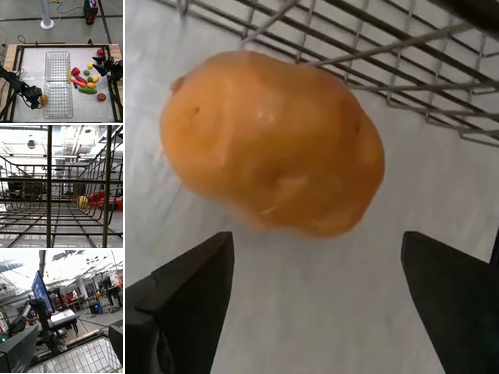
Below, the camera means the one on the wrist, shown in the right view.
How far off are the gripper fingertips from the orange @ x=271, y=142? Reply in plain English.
The separation between the fingertips and the orange @ x=271, y=142 measures 3.7 centimeters.
